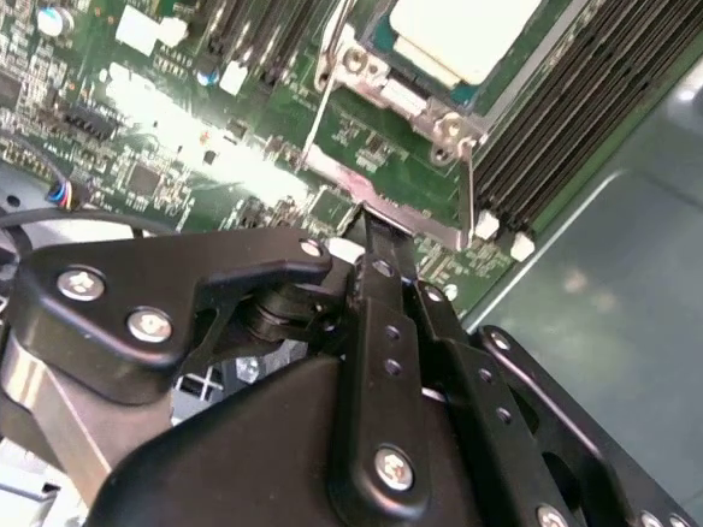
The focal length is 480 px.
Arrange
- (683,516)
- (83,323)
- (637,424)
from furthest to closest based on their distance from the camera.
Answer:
(637,424), (683,516), (83,323)

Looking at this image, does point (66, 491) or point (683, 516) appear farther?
point (66, 491)

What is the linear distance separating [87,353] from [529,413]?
0.289 feet

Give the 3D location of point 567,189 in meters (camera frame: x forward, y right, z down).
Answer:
(0.209, 0.094, -0.032)

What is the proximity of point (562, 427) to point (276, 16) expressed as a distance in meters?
0.157

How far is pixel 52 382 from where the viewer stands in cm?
6.5

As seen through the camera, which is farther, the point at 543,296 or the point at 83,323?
the point at 543,296

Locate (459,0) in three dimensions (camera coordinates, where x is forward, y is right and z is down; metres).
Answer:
(0.163, 0.037, -0.090)

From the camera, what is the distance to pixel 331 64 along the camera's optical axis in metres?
0.177

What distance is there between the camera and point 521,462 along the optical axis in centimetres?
7.5

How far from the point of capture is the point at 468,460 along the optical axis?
0.259 feet

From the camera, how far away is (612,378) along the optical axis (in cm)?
15.9

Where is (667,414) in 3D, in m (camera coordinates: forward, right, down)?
(0.138, 0.091, 0.044)

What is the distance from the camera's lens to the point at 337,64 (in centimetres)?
17.5

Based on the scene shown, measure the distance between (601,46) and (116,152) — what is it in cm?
19.4

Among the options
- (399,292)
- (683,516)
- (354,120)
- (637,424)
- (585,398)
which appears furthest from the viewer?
(354,120)

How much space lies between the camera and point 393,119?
7.53 inches

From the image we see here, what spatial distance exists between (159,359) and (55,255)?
2.4 centimetres

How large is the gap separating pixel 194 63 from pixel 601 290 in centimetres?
16.8

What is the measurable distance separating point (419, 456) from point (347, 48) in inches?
5.85

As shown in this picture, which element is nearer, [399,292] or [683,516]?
[683,516]

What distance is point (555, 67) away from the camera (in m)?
0.184

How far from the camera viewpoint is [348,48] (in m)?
0.172
